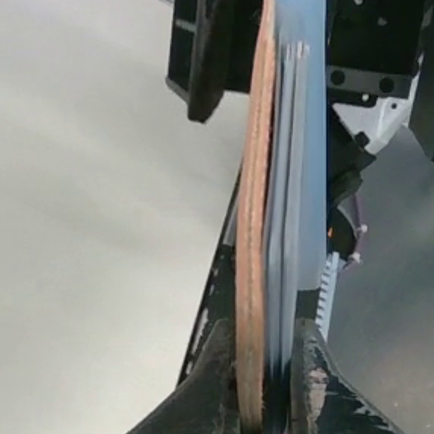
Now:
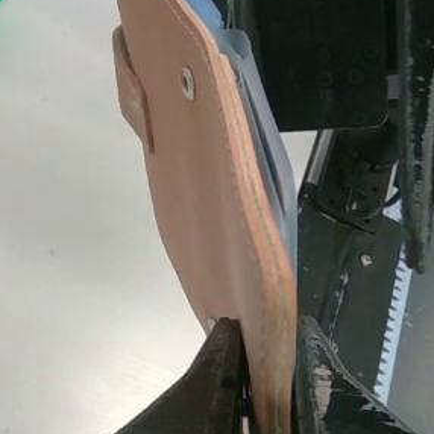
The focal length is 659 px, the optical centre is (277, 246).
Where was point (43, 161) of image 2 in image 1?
out of view
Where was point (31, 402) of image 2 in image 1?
out of view
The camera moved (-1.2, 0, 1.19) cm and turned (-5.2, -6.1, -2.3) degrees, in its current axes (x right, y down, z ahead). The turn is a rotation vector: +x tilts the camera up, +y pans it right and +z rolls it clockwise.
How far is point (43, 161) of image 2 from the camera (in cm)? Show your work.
In image 1: out of view, so can't triangulate
Depth ≈ 52.3 cm
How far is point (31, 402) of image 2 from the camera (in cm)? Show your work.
In image 1: out of view, so can't triangulate
Depth ≈ 44.6 cm
